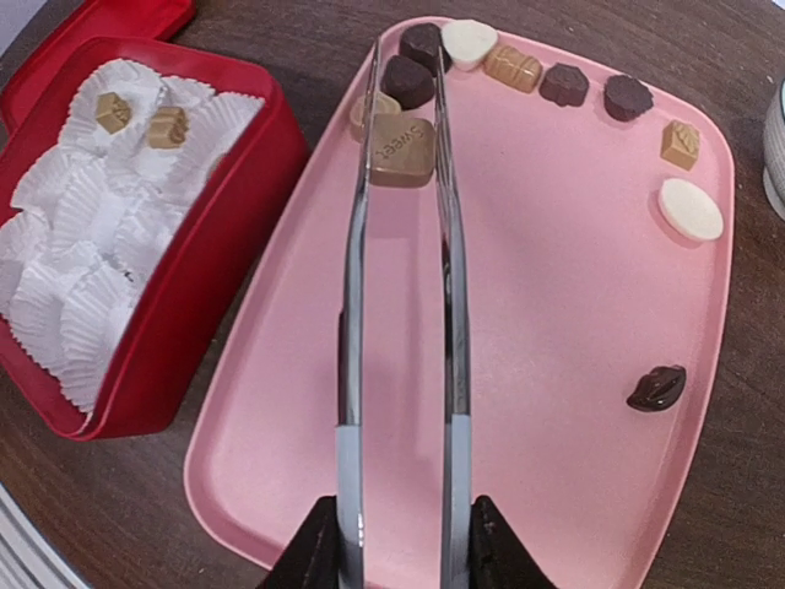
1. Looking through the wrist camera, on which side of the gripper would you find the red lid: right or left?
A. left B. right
A
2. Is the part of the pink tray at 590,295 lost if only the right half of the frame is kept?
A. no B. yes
A
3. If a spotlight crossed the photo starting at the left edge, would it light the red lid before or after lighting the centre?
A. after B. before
B
